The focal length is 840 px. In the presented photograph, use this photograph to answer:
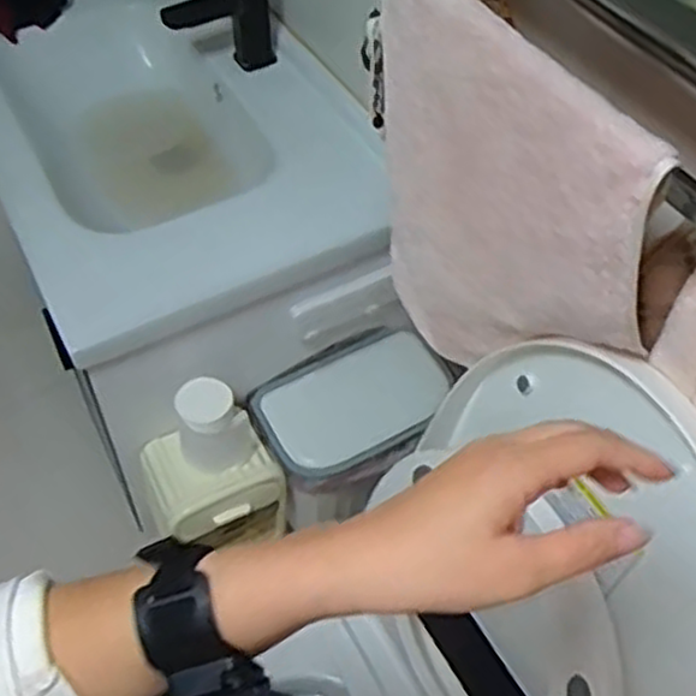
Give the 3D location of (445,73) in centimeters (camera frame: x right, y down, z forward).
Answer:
(7.7, -21.6, 64.9)

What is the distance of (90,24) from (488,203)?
2.547ft

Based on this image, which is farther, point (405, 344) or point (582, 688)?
point (405, 344)

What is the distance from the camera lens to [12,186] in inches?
47.15

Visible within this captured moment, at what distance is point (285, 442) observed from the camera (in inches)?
45.29

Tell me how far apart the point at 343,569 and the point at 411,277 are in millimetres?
557

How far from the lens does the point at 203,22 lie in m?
1.102

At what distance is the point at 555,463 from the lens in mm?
364

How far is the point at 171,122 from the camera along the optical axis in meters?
1.196

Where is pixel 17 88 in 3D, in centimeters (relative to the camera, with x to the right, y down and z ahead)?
(-47.1, -36.9, 116.0)

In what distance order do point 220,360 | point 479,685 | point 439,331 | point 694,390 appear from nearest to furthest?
point 694,390, point 479,685, point 439,331, point 220,360

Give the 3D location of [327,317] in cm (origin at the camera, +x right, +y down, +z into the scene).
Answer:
(-2.6, -3.9, 105.8)

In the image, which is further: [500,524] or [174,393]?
[174,393]

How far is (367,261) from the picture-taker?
1003 mm

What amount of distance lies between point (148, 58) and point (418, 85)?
24.07 inches

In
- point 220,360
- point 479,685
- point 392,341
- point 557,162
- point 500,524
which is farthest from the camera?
point 392,341

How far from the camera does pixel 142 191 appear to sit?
3.994ft

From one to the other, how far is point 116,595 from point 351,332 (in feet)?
2.418

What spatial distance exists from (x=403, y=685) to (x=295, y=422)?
348 millimetres

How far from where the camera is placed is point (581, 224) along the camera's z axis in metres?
0.568

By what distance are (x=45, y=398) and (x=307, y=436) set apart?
33.94 inches

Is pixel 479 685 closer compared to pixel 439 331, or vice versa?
pixel 479 685

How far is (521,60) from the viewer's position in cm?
56.2
